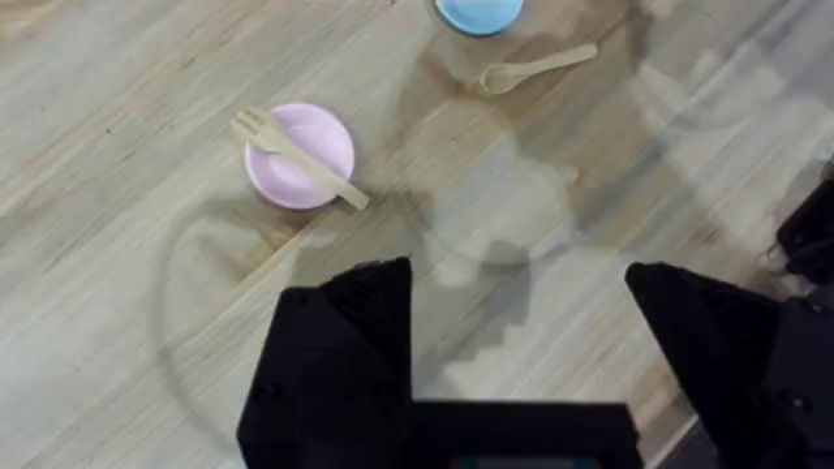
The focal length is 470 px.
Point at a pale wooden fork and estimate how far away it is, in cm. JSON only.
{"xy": [256, 125], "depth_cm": 34.3}
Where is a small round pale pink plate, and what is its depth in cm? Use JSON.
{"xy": [317, 132], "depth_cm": 36.0}
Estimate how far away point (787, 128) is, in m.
0.456
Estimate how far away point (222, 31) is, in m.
0.354
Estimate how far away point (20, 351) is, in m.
0.322
